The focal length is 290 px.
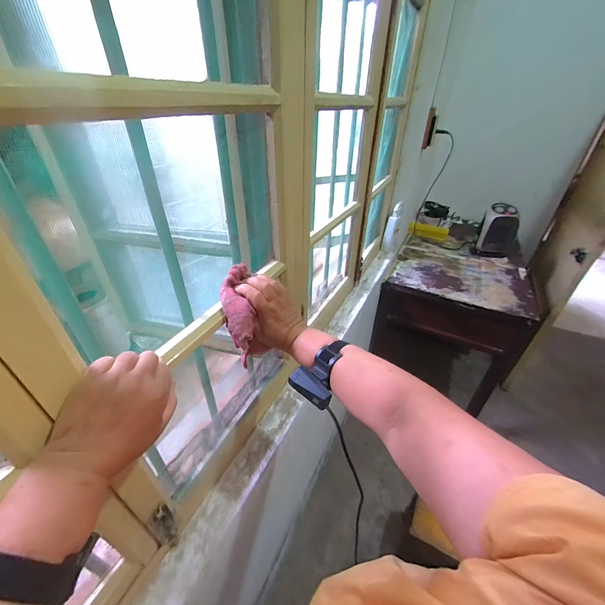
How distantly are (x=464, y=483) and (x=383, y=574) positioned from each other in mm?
108

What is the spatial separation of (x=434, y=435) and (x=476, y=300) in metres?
1.112

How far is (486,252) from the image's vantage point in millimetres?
1648

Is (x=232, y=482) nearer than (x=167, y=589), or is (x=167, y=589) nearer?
(x=167, y=589)

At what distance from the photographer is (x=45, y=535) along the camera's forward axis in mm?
211

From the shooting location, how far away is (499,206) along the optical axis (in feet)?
5.394

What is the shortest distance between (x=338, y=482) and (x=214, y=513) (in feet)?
3.416

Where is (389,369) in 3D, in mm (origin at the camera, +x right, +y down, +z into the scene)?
(123, 95, 406)

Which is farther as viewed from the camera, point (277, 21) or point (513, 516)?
point (277, 21)

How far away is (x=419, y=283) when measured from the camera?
135.4cm

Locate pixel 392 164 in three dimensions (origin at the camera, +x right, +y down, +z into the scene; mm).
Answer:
(434, -668, 1387)

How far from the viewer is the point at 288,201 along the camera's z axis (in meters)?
0.549

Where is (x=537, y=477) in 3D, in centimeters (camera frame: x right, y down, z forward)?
(18.3, 13.6, 22.4)

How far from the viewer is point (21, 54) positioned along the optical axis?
1.758 feet

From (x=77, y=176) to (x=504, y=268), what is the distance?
70.31 inches

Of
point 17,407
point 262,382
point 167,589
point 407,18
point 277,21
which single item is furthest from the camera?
point 407,18

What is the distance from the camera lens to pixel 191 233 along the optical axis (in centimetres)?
67.5

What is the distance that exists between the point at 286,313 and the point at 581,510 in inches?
15.96

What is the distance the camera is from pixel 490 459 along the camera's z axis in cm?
25.4

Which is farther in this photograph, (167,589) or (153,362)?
(167,589)

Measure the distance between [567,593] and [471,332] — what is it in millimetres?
1362

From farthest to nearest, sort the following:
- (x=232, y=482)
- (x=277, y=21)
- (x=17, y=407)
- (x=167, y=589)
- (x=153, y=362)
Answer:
(x=232, y=482) → (x=167, y=589) → (x=277, y=21) → (x=153, y=362) → (x=17, y=407)

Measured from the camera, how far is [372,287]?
1.247m
